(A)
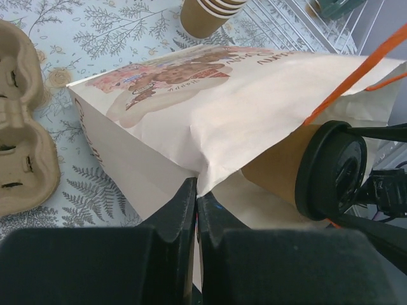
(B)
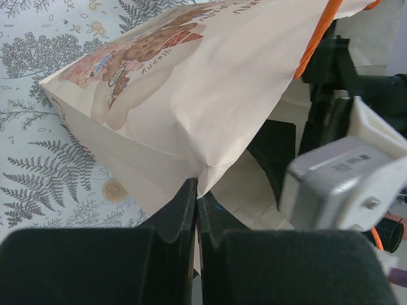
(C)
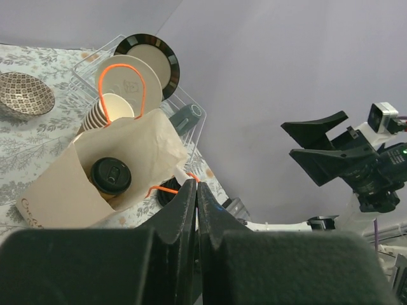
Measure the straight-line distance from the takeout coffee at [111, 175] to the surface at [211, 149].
554 millimeters.
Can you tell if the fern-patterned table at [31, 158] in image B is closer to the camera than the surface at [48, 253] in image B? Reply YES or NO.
NO.
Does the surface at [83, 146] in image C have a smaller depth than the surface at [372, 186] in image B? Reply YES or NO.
NO.
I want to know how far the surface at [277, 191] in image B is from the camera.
201 millimeters.
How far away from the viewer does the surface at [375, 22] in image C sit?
655 millimeters.
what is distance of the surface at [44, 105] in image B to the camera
311 millimeters.
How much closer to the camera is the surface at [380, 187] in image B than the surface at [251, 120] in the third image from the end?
35 millimeters.
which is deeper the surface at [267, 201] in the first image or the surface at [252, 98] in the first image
The surface at [267, 201] in the first image.
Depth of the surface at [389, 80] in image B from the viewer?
162 millimeters.
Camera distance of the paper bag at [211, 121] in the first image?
136 millimeters.
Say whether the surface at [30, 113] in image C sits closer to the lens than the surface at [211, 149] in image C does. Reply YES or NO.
YES.
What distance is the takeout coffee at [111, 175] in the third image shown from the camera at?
526 millimeters.
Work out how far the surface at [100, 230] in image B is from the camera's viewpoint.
33 millimeters.
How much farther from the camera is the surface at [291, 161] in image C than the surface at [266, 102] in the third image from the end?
720 millimeters.
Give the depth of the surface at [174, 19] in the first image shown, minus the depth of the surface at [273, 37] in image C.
-359 millimeters.
